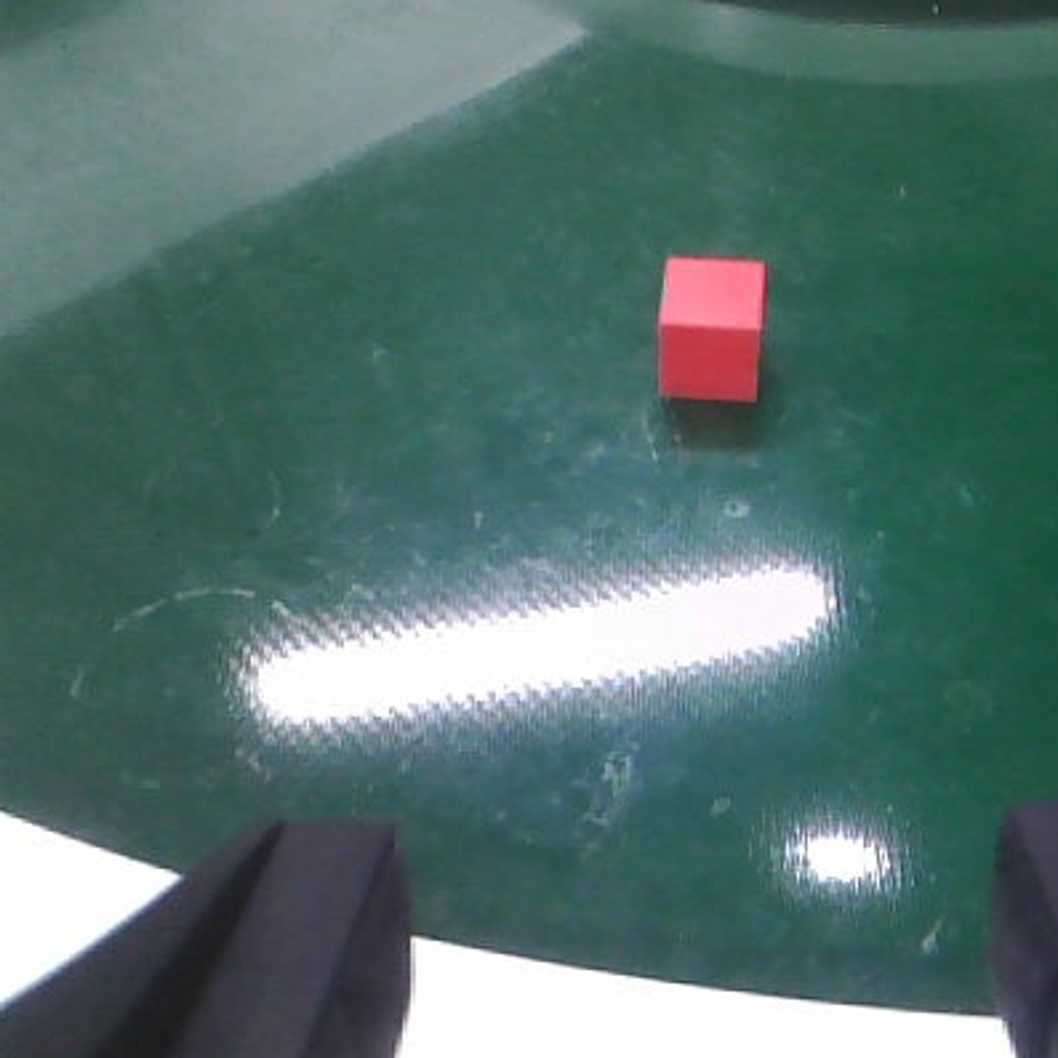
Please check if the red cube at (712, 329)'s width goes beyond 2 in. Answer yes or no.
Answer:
No.
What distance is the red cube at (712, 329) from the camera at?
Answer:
43.8 cm, roughly.
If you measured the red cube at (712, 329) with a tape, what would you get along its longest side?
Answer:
Approximately 5.0 cm.
